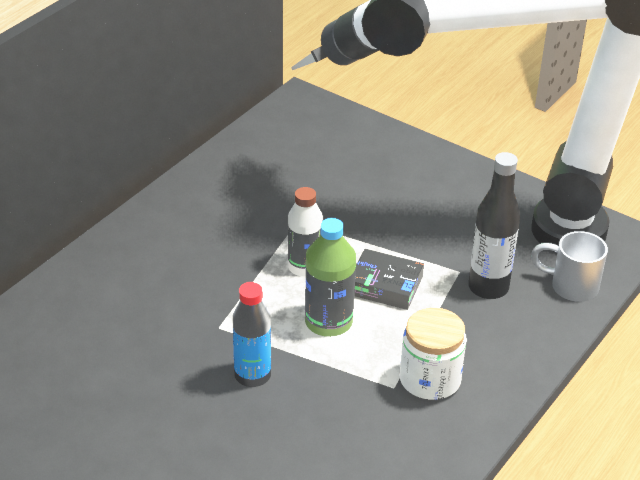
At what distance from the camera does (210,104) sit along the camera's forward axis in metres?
2.200

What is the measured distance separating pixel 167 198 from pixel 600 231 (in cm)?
66.9

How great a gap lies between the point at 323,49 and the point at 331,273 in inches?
13.27

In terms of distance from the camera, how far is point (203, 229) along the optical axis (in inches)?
78.77

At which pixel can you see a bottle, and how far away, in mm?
(496, 233), 1814 mm

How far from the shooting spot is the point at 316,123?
7.274 feet

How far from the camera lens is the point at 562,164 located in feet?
6.265

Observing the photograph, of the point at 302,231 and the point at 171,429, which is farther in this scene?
the point at 302,231

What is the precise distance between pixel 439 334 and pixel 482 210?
0.703ft

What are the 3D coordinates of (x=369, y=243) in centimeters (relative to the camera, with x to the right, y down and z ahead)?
(7.5, 0.5, 198.3)

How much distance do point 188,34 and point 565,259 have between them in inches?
27.20

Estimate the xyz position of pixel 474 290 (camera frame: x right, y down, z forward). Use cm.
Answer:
(22.4, 7.3, 189.8)

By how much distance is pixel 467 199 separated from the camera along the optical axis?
81.43 inches

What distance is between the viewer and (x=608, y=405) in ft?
9.253

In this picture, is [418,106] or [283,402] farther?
[418,106]

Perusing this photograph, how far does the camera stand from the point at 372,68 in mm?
3805

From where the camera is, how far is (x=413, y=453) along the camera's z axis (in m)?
1.672

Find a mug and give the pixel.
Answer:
[575, 265]

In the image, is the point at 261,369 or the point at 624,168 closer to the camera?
the point at 261,369
